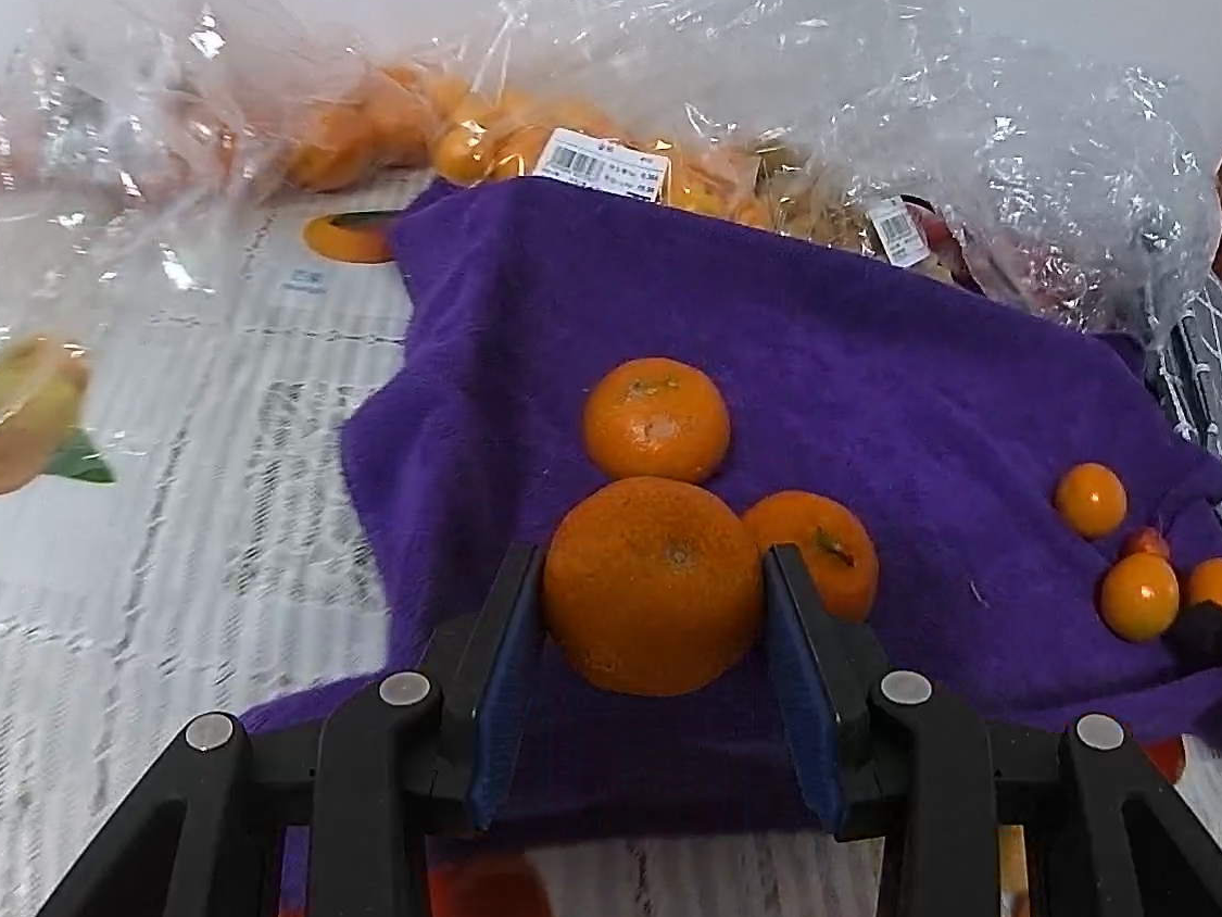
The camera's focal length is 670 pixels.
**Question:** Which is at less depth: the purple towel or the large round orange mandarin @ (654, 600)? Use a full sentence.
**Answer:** From the camera's viewpoint, the closer of the purple towel and the large round orange mandarin @ (654, 600) is the large round orange mandarin.

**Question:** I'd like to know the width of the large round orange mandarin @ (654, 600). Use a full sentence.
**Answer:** The physical width of the large round orange mandarin @ (654, 600) comes out to 1.4 in.

